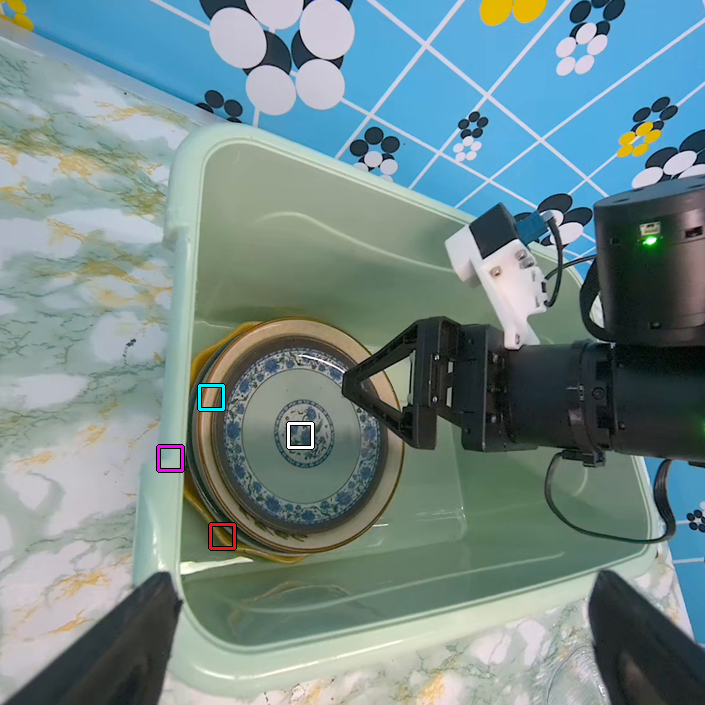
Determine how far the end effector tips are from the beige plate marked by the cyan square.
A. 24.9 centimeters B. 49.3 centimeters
A.
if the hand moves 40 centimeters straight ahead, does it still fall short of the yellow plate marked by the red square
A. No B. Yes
A.
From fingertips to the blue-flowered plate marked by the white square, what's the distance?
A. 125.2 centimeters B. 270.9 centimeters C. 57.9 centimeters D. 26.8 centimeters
D.
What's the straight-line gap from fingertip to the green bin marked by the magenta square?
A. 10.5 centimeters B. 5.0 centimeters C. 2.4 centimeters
A.
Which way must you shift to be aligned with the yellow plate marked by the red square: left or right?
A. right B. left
B.
